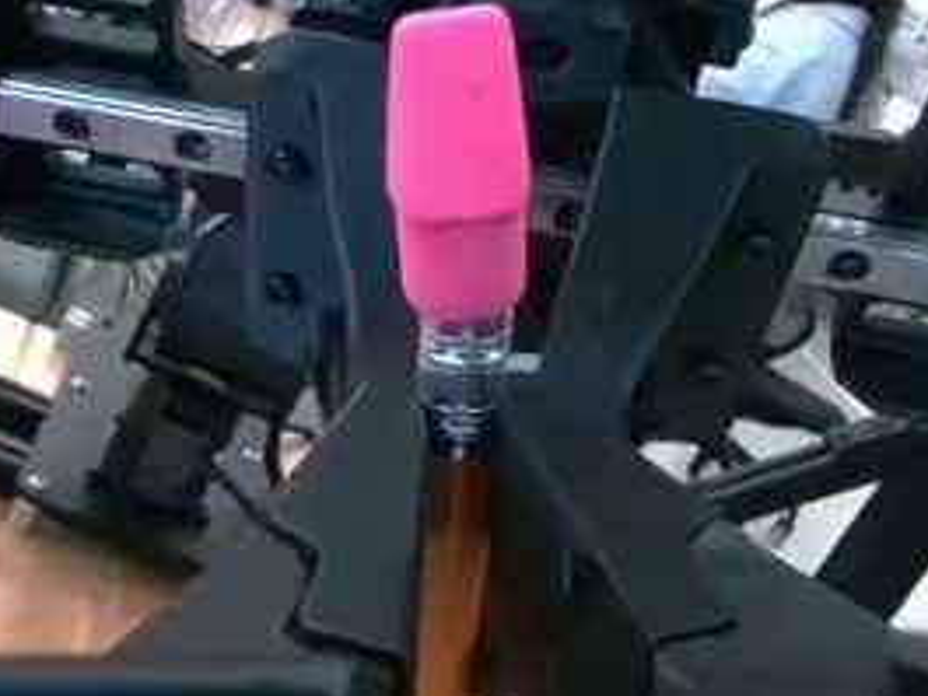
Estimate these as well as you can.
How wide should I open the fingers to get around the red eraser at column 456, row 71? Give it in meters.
0.012m

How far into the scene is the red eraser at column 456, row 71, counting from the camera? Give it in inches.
3.8in

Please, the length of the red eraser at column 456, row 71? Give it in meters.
0.027m

